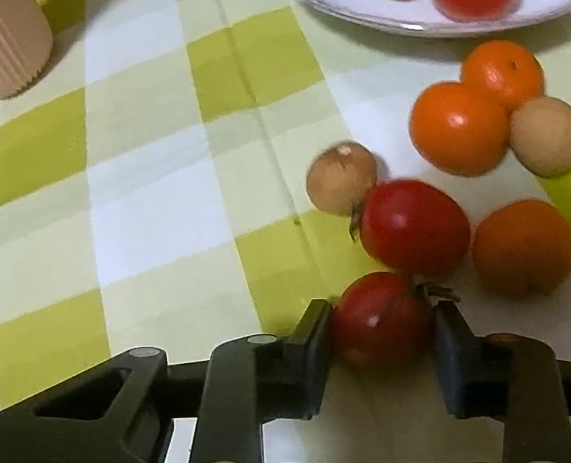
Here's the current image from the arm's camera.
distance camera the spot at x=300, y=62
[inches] I'd estimate 9.0 in.
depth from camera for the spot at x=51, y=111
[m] Around 0.249 m.
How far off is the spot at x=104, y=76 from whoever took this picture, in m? I'd estimate 0.252 m.
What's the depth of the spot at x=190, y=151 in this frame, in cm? About 21.8 cm from the camera.
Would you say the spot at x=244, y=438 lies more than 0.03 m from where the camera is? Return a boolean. True
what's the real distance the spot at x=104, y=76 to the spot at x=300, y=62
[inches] My estimate is 3.9 in.
